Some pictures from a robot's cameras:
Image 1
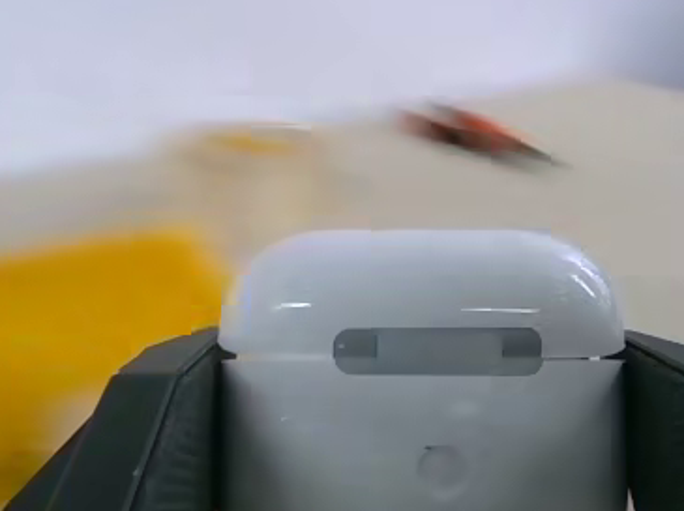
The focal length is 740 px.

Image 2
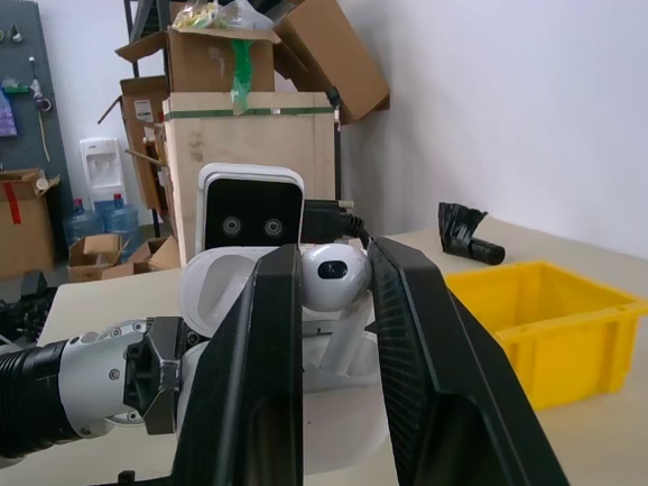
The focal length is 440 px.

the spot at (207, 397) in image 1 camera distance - 8.7 centimeters
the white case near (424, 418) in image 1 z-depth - 8.6 centimeters
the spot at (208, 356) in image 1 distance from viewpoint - 8.9 centimeters
